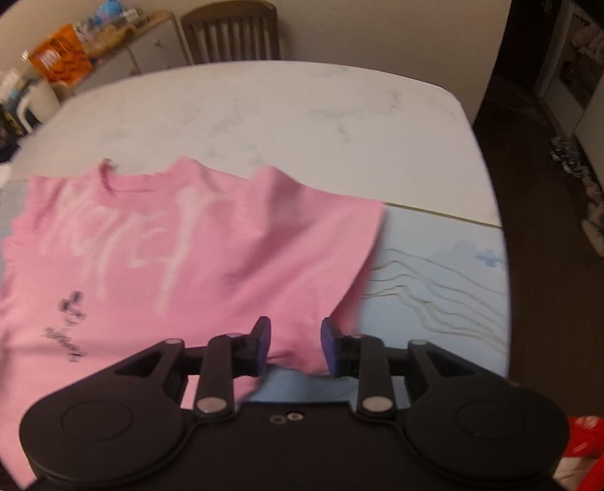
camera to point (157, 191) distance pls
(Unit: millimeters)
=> around 296 millimeters
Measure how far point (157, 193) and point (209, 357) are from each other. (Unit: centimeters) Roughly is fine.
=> around 27 centimeters
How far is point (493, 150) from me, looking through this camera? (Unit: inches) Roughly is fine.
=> around 49 inches
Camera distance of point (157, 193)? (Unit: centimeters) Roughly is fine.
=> around 29 centimeters
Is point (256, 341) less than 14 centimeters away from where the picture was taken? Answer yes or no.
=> yes
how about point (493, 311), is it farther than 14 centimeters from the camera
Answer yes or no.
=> yes
